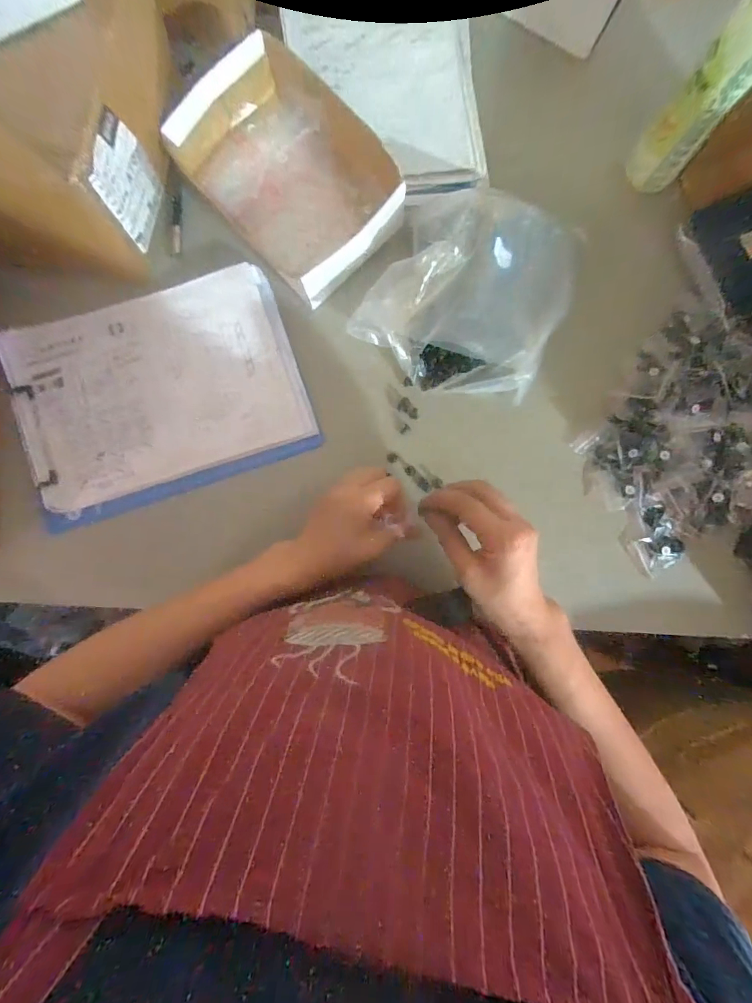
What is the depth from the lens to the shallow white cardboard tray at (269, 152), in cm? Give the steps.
Opposite edges: (200, 77), (377, 251)
Actual size across the view ≈ 27.0 cm
Apparent size = sqrt((377 - 200)^2 + (251 - 77)^2) = 248 px
Focal length ≈ 420 px
Depth = focal length * actual size / apparent size = 420 * 27.0 / 248 = 45.7 cm
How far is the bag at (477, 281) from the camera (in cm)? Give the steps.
Opposite edges: (535, 206), (421, 390)
Actual size across the view ≈ 24.2 cm
Apparent size = sqrt((535 - 421)^2 + (390 - 206)^2) = 216 px
Depth = focal length * actual size / apparent size = 420 * 24.2 / 216 = 47.1 cm
